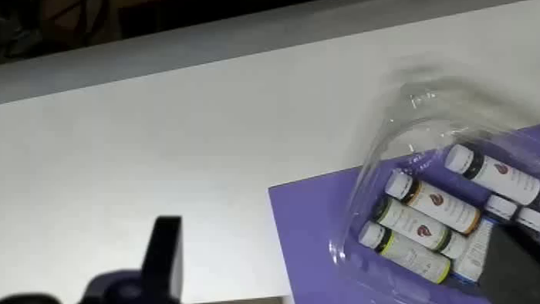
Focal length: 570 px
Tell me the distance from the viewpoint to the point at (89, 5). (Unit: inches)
51.6 inches
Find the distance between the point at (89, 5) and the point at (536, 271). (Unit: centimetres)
132.3 centimetres
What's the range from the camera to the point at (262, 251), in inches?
19.8 inches
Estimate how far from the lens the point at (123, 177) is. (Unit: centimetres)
49.8 centimetres
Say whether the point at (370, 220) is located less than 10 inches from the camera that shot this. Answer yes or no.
no
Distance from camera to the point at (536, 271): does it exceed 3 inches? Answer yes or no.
yes
